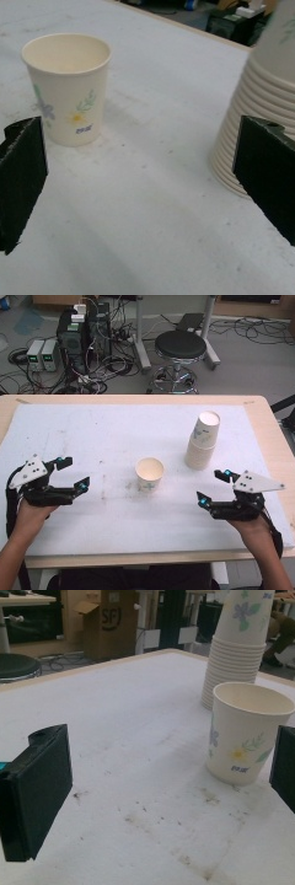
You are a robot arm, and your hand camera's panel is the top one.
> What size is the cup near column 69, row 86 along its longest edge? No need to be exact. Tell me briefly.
10 cm end to end.
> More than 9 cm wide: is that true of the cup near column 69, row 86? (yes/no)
No.
